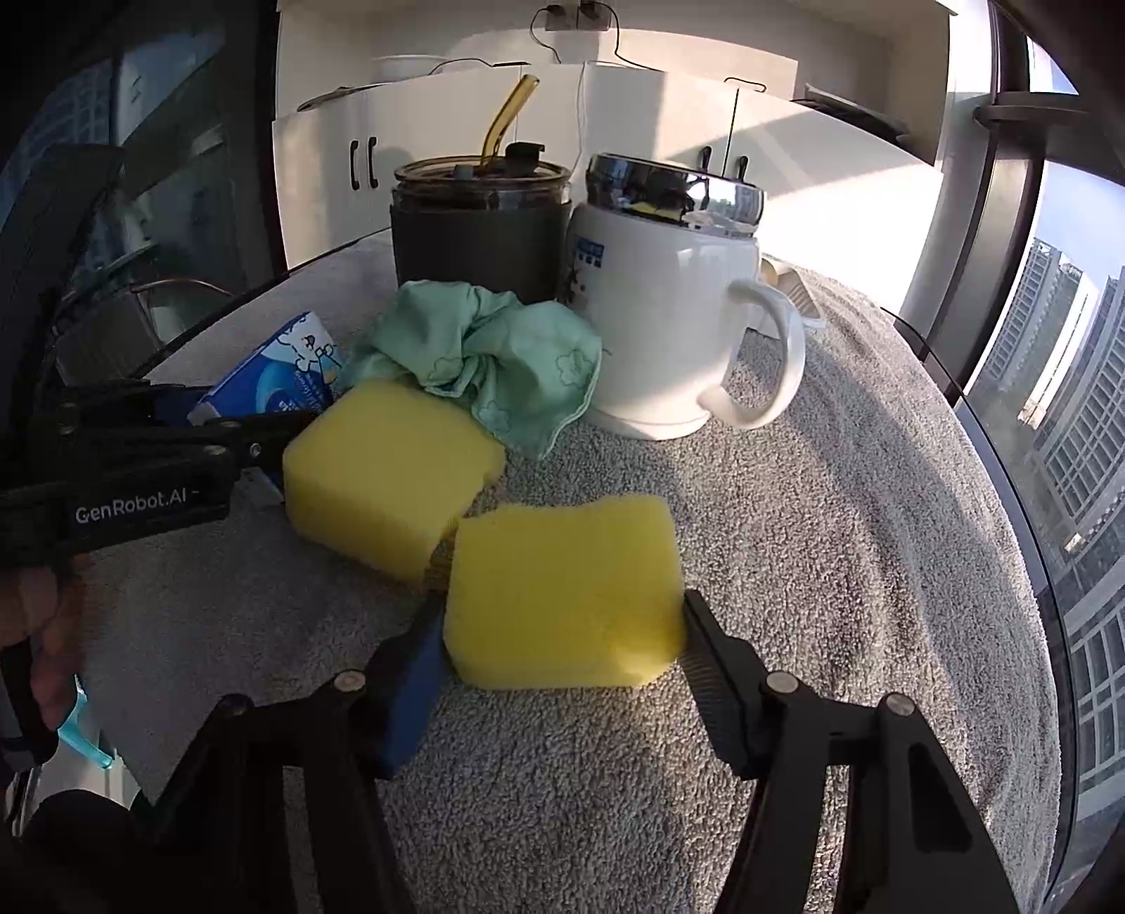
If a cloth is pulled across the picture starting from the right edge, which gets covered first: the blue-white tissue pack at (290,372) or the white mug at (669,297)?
The white mug.
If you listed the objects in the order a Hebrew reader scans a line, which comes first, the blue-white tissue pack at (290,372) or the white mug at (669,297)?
The white mug.
